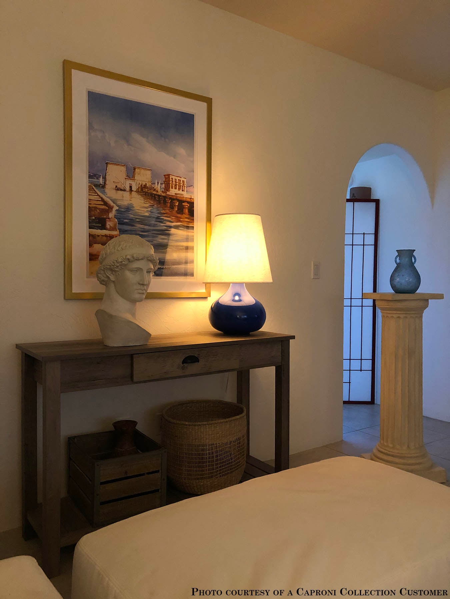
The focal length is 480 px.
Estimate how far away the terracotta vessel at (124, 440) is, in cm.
212.9
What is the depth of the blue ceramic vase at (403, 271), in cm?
275.2
